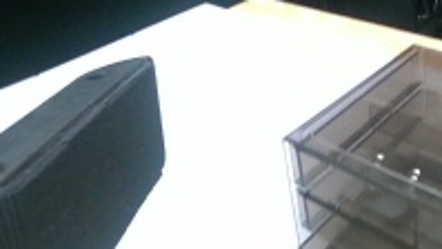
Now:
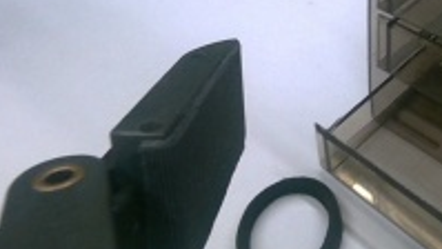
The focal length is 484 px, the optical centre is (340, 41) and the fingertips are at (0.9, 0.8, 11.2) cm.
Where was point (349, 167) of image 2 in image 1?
out of view
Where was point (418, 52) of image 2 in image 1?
[328, 217]
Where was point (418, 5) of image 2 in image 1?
[322, 183]
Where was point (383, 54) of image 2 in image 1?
[304, 217]
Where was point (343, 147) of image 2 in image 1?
out of view
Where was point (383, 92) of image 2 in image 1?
[309, 246]
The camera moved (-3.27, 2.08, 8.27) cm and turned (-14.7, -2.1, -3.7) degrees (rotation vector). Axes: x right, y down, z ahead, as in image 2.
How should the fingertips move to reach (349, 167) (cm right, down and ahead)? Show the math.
In image 1: out of view, so can't triangulate
Depth ≈ 19.7 cm
Right of the camera = (x - centre x) * depth / focal length = (349 - 340) * 19.7 / 484 = 0.4 cm
Down from the camera = (y - centre y) * depth / focal length = (167 - 41) * 19.7 / 484 = 5.1 cm
Offset = (right, down, depth) - fingertips = (0.4, 5.1, 19.7) - (0.9, 0.8, 11.2) = (-0.5, 4.3, 8.5) cm
Is that point where the fingertips would close? no
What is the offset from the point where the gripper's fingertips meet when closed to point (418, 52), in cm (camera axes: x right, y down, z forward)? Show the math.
In image 1: (328, 217)
Lens distortion: small
Corrected for the turn = (328, 217) rotated by (14.7, 2.1, 3.7) degrees = (339, 85)
Parallax in x = 339 - 418 = -79 px
Pixels from centre = 339 - 340 = -1 px
Depth = (focal length * move right - pixels from centre * move ahead) / parallax = (484 * (-3.27) - (-1) * 8.27) / (-79) = (-1582.68 - (-8.27)) / (-79) = -1574.41 / (-79) = 19.9 cm
Right of the camera = (x - centre x) * depth / focal length = (418 - 340) * 19.9 / 484 = 3.2 cm
Down from the camera = (y - centre y) * depth / focal length = (52 - 41) * 19.9 / 484 = 0.5 cm
Offset = (right, down, depth) - fingertips = (3.2, 0.5, 19.9) - (0.9, 0.8, 11.2) = (2.3, -0.3, 8.7) cm
Is that point where the fingertips would close? no
